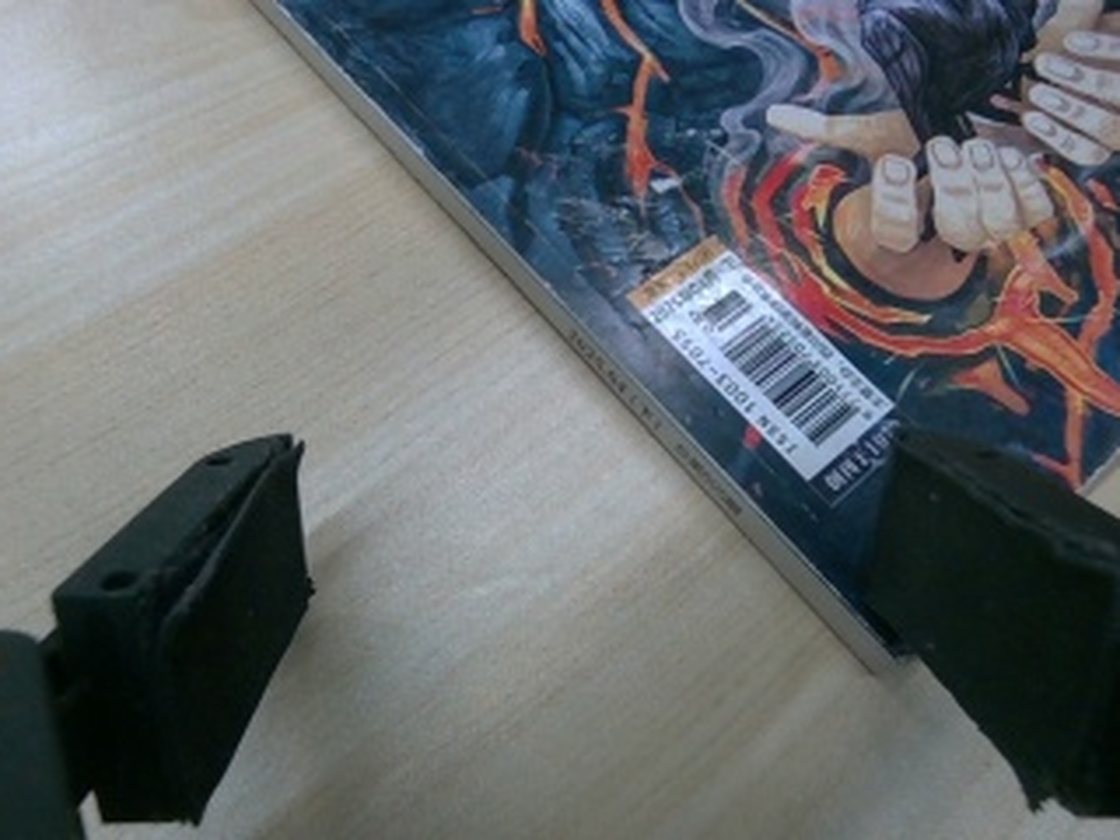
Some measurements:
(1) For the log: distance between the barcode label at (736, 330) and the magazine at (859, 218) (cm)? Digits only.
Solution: 3.3
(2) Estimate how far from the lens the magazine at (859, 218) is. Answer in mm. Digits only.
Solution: 127
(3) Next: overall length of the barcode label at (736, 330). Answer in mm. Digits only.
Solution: 38
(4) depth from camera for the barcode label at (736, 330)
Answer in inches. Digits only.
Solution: 4.6
